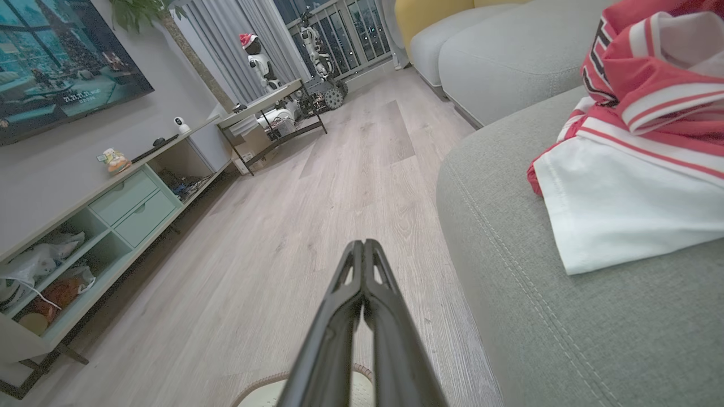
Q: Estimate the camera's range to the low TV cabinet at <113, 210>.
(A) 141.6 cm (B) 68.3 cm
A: (A) 141.6 cm
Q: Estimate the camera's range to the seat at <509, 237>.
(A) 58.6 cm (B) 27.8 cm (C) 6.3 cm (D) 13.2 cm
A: (B) 27.8 cm
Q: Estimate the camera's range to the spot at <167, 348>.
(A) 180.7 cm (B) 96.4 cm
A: (B) 96.4 cm
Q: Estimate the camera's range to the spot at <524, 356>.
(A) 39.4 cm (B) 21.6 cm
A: (B) 21.6 cm
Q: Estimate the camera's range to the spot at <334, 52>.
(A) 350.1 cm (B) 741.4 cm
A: (A) 350.1 cm
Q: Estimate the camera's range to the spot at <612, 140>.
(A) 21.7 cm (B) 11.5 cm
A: (A) 21.7 cm
